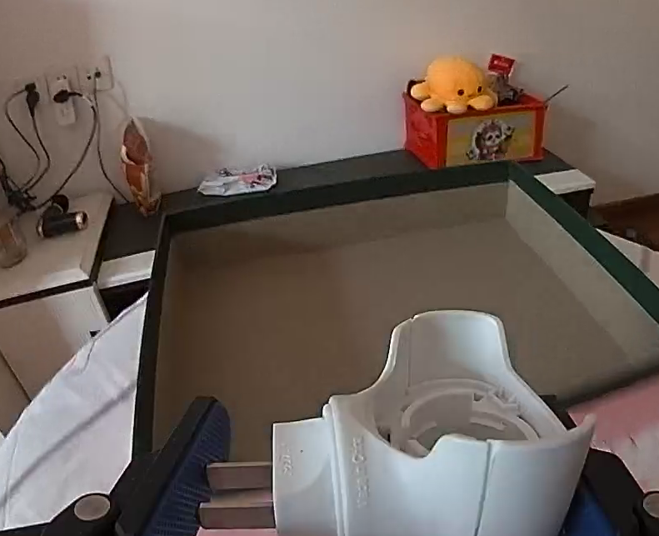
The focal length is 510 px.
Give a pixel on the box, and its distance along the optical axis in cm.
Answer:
[591, 237], 30.5 cm

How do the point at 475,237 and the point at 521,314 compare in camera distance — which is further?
the point at 475,237

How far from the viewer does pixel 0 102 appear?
104.6 cm

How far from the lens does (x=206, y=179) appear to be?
1.287 meters

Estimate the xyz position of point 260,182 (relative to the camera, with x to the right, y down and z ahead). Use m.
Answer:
(-0.170, -0.207, 1.239)

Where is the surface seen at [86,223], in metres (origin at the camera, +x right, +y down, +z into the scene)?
(-0.567, -0.102, 1.098)

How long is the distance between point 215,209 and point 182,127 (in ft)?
3.111

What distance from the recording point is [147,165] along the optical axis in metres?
1.144

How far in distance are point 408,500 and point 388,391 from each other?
2.6 centimetres

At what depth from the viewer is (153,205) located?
1207 mm

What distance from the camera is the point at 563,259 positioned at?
34.1 cm

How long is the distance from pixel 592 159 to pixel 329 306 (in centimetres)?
158.5

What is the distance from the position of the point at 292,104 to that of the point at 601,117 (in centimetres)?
103.3

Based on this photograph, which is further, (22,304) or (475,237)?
(22,304)

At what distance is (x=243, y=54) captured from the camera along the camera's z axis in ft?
3.806

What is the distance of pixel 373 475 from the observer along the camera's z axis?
0.076 meters

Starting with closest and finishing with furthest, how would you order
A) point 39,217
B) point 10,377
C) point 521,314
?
point 521,314, point 10,377, point 39,217

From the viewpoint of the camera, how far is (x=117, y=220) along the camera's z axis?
3.892 ft
